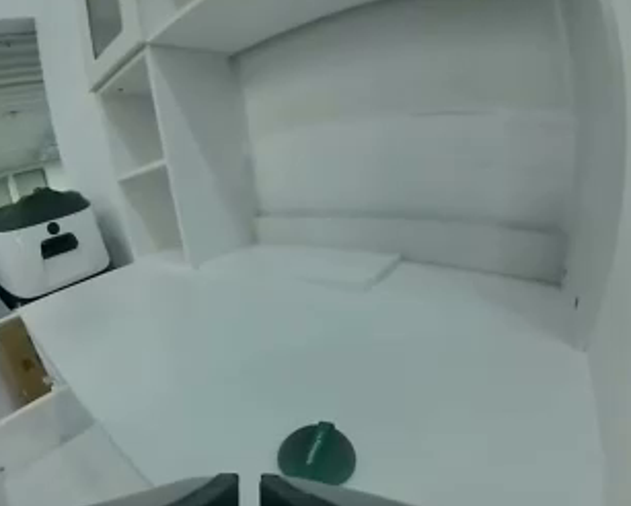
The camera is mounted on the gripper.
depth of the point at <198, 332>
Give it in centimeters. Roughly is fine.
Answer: about 39 centimeters
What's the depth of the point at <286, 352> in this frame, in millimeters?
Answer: about 333 millimeters
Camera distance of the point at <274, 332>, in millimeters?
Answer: about 380 millimeters
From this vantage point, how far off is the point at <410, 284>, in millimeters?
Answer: about 517 millimeters
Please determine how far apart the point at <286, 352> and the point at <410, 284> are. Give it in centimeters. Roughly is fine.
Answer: about 27 centimeters
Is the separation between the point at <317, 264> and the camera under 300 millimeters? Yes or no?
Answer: no
